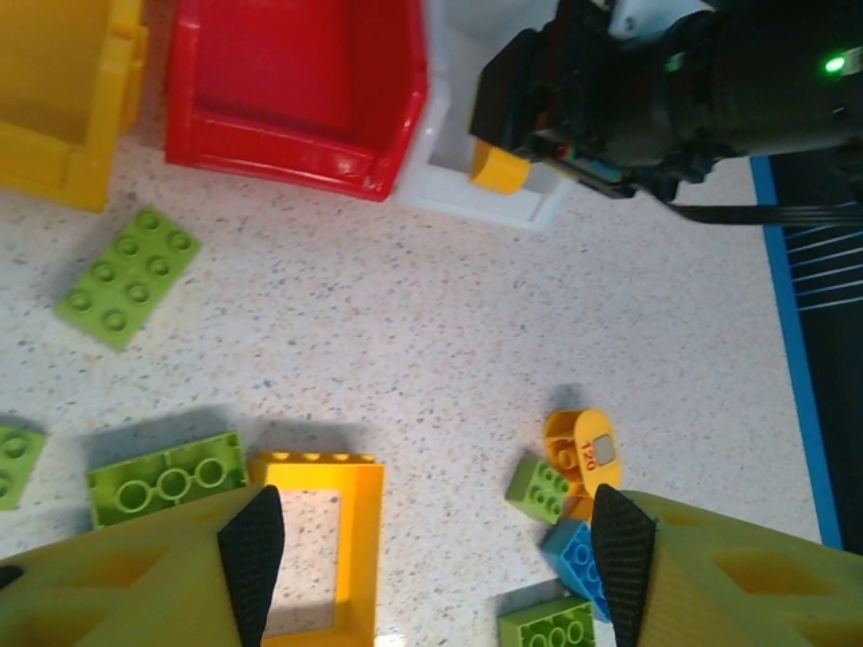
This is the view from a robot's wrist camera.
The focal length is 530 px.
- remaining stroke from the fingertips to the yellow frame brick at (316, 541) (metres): 0.129
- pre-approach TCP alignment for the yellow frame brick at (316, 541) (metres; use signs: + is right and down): [-0.066, 0.160]
